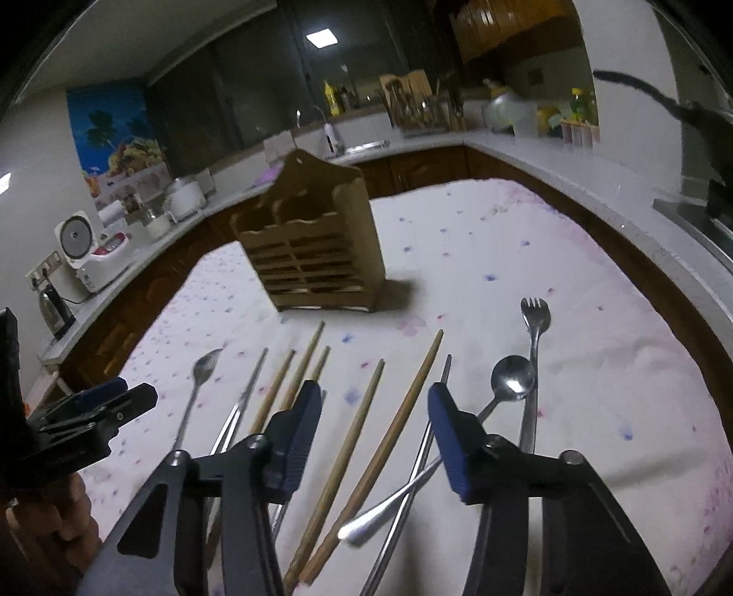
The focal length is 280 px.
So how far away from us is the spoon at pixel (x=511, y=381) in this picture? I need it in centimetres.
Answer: approximately 18.7 cm
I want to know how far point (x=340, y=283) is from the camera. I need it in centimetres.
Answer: approximately 30.0 cm
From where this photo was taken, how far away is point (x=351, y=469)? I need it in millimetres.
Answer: approximately 178 mm
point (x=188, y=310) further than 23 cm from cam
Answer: yes
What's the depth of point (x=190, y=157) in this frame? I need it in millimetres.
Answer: approximately 1722 mm
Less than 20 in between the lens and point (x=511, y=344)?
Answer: yes
